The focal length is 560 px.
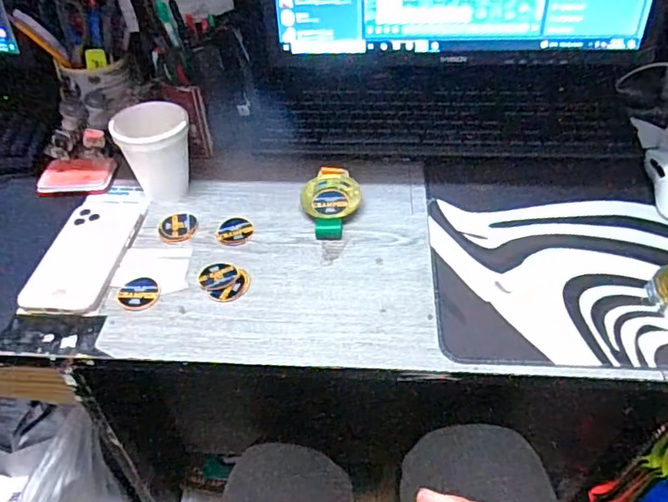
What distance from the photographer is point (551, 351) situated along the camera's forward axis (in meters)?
0.46

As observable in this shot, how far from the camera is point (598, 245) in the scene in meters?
0.57

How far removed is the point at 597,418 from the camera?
0.61 m

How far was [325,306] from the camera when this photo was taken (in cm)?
51.0

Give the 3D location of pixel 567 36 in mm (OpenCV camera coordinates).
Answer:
(267, -245, 636)

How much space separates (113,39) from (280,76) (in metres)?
0.20

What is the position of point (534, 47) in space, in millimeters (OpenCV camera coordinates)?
(234, -237, 648)

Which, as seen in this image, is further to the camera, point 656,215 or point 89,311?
point 656,215

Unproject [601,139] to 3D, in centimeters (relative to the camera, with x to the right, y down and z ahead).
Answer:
(31.2, -13.0, 64.9)

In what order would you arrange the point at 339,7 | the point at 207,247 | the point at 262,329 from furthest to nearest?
the point at 339,7 > the point at 207,247 > the point at 262,329

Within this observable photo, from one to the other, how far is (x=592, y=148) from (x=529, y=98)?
96mm

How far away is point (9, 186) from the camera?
0.63m

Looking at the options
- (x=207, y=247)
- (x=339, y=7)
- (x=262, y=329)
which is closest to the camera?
(x=262, y=329)

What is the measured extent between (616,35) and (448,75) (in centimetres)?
19.1

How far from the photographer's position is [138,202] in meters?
0.62

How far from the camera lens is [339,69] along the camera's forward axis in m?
0.67

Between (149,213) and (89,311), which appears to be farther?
(149,213)

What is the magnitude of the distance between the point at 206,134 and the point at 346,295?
0.28 metres

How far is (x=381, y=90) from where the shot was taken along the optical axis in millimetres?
673

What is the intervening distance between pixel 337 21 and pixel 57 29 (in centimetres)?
32.5

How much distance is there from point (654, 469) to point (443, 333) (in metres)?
0.25

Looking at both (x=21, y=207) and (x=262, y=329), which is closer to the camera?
(x=262, y=329)

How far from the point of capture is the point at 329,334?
0.49 meters
